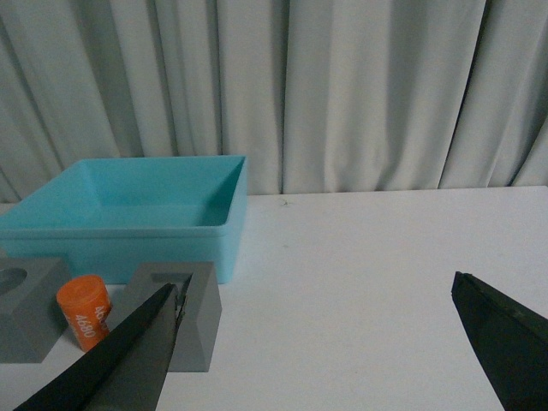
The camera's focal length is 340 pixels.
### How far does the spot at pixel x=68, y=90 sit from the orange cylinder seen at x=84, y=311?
approx. 40.8 cm

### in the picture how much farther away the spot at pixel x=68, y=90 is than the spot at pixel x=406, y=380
approx. 22.1 cm

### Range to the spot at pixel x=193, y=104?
approx. 58.8 cm

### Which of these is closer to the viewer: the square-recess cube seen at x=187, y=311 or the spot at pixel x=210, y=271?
the square-recess cube seen at x=187, y=311

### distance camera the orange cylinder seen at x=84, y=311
approx. 35.5 cm

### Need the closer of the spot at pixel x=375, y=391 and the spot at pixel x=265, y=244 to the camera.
the spot at pixel x=375, y=391

